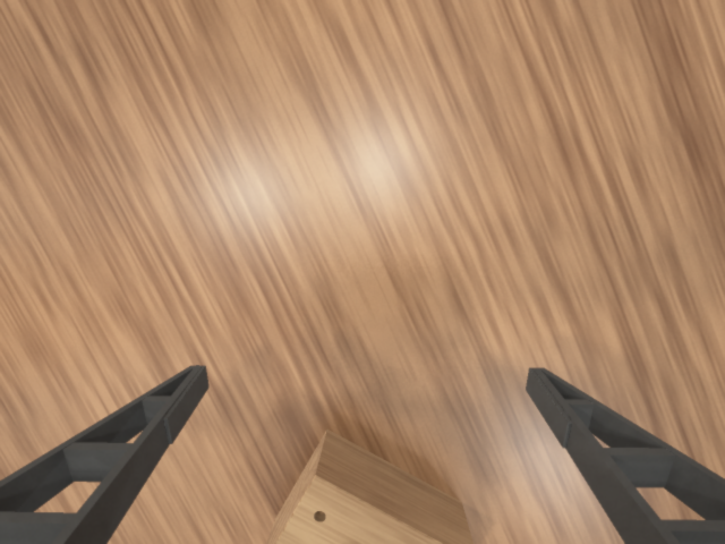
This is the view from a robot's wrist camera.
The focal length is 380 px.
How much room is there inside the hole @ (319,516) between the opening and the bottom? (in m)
0.005m.
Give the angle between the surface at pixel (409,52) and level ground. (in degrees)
0 deg.
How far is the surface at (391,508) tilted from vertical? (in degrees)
1 deg.
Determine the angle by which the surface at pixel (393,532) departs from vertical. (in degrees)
90 deg.
